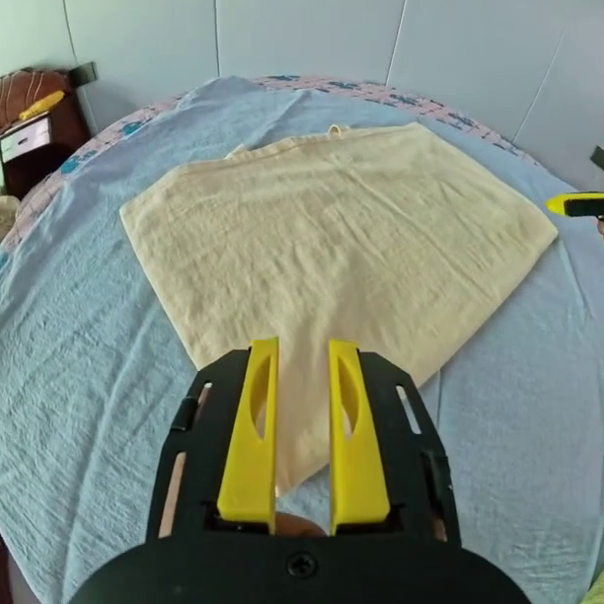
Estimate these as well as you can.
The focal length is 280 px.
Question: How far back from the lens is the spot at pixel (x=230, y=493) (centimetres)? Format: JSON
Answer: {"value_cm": 5.7}

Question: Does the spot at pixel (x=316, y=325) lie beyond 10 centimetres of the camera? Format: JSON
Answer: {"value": true}

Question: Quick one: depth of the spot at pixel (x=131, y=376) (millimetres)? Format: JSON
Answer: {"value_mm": 211}

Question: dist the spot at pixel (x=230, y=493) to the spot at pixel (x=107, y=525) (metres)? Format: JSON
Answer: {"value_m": 0.203}

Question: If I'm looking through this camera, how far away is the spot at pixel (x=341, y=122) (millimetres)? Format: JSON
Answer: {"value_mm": 520}

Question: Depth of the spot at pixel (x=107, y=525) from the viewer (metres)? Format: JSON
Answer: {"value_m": 0.139}

